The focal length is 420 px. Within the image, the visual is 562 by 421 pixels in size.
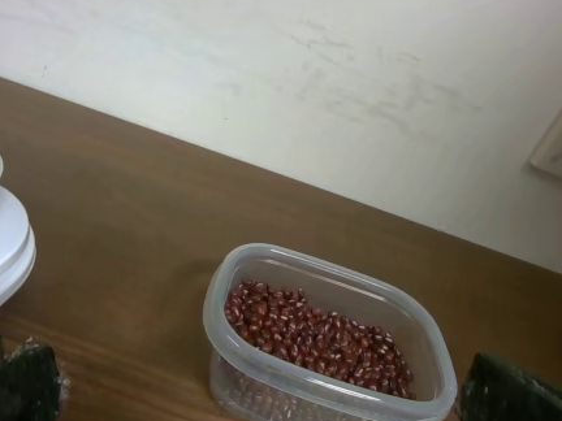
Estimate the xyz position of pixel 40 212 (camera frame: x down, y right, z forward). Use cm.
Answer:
(0.2, -21.7, 37.2)

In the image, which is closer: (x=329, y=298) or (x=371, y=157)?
(x=329, y=298)

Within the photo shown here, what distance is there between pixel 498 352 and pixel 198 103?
47.7 cm

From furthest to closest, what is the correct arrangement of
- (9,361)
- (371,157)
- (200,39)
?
(371,157) > (200,39) > (9,361)

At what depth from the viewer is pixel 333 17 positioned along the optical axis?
0.532 m

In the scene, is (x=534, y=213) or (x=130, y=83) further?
(x=534, y=213)

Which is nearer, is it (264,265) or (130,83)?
(264,265)

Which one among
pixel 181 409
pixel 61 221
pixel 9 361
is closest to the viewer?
pixel 9 361

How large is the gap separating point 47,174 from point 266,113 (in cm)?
29.3

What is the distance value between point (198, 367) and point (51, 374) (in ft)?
0.711

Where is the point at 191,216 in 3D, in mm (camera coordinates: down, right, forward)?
(6, -97, 454)

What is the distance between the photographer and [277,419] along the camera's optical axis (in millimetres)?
259

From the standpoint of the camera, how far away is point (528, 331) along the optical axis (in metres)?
0.489

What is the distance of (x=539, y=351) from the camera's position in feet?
1.516

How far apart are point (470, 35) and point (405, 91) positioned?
3.88 inches

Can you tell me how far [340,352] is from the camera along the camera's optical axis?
0.290m

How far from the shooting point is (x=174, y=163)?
21.51 inches

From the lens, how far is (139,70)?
1.892 feet

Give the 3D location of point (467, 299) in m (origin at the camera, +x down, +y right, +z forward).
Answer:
(0.106, 0.221, 0.505)

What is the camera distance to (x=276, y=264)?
313 millimetres

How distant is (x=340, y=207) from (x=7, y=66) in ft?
1.686

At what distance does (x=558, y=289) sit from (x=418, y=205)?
0.234m

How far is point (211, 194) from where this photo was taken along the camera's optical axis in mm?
508
